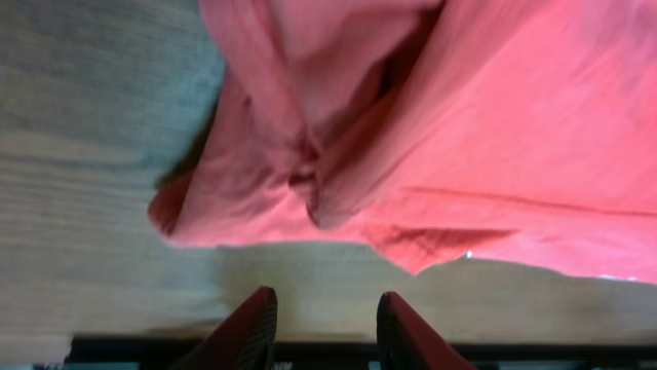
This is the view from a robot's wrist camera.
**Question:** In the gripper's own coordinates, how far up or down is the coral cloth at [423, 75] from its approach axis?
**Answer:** You'd move 0.056 m up.

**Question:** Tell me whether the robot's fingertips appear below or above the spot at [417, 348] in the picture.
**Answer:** In the picture, the robot's fingertips are above the spot at [417, 348].

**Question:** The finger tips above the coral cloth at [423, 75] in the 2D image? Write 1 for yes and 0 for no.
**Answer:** 0.

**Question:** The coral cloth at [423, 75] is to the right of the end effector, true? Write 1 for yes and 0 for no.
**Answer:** 1

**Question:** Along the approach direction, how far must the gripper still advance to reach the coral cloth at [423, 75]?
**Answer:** Looks like 0.049 m.

